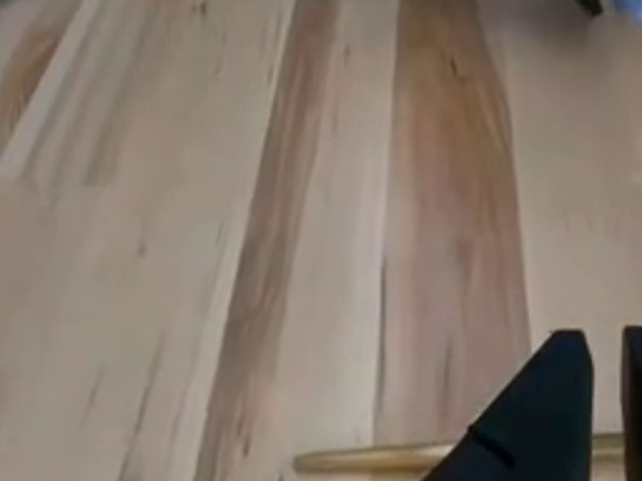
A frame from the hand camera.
Which one is more distant from the lens: pixel column 613, row 266 or pixel column 189, row 204?

pixel column 189, row 204

How far away does pixel column 23, row 339 sit from the point where this was shot, in millimeters?

258

Depth to pixel column 480, row 118, please. Use millimeters.

296

Does pixel column 16, row 181 appear deeper in the image than pixel column 349, row 447? Return a boolean.

true

